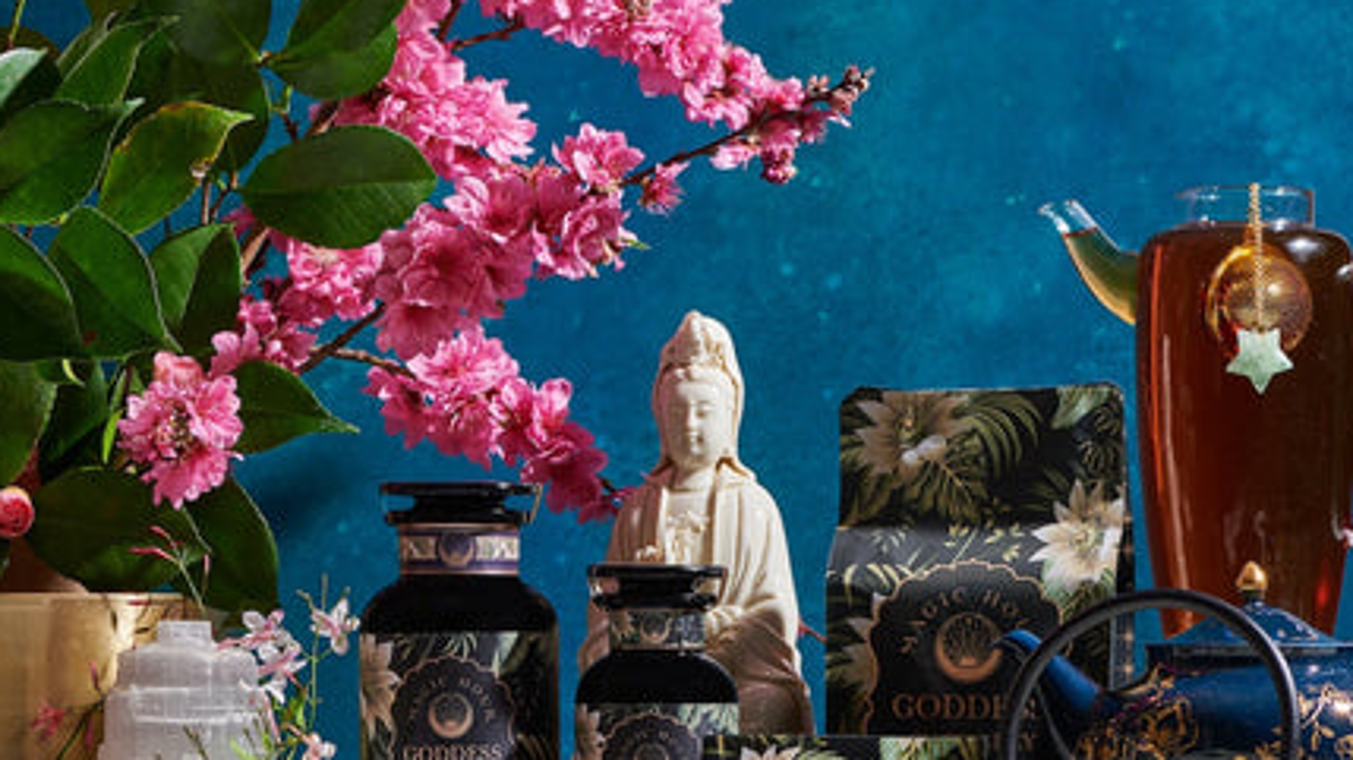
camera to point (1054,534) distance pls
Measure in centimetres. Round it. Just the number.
203
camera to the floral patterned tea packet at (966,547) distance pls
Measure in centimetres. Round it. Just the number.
203
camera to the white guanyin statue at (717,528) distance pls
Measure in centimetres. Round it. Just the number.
209
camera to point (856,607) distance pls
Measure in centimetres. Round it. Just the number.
203
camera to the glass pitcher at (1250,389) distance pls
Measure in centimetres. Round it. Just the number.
205
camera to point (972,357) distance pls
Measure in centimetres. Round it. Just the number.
248
